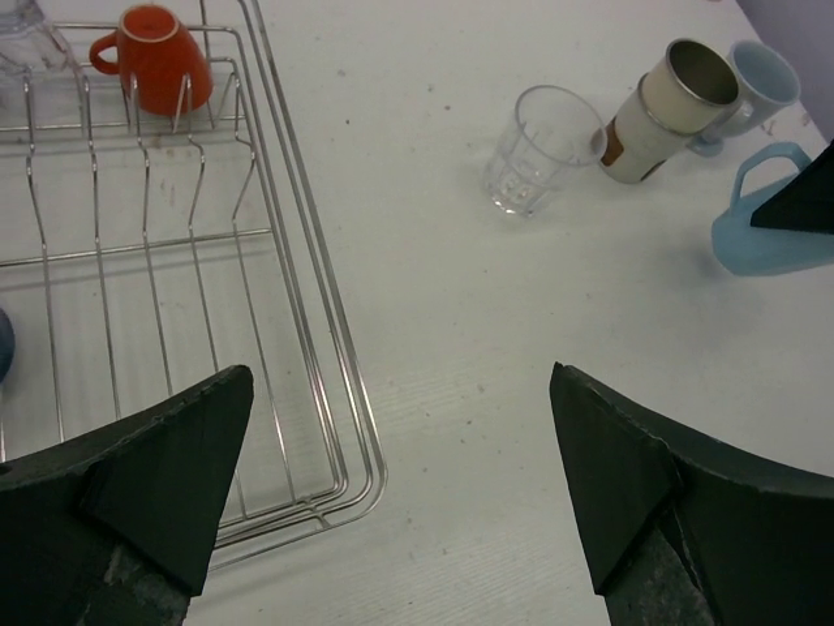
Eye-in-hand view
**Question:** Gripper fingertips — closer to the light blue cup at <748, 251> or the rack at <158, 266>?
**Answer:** rack

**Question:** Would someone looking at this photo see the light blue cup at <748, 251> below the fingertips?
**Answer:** no

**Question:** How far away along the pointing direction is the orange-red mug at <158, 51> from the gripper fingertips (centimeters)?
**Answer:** 29.0

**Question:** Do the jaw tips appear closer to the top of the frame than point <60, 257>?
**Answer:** no

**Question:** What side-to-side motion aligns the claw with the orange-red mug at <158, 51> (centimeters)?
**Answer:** left 17.5

